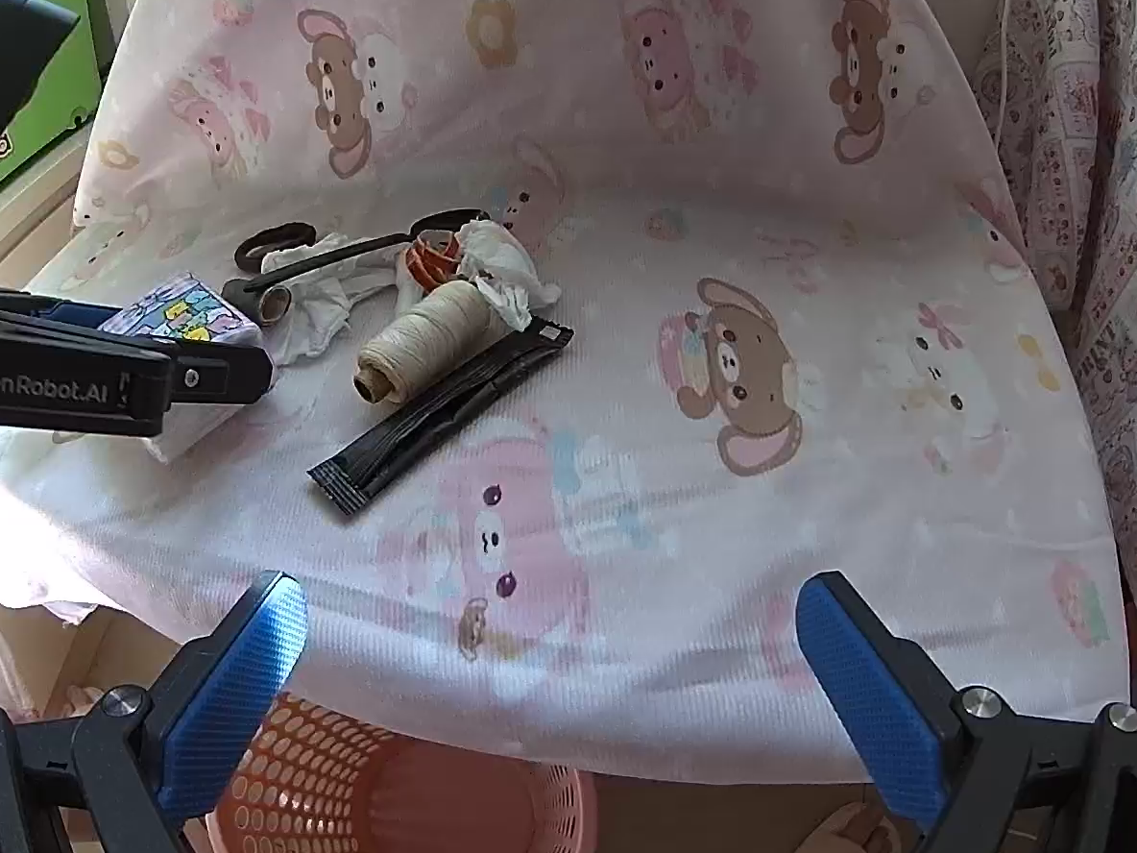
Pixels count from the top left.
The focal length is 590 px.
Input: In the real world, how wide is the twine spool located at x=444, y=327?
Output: 24 mm.
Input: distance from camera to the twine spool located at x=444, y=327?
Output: 195 mm.
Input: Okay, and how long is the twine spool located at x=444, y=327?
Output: 54 mm.
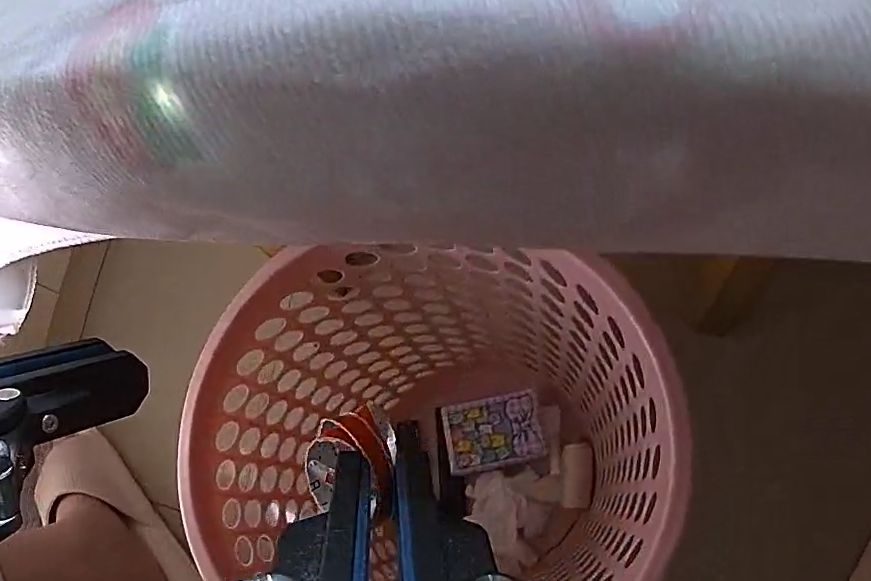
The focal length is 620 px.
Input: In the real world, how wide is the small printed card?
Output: 69 mm.
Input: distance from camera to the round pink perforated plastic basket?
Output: 372 mm.
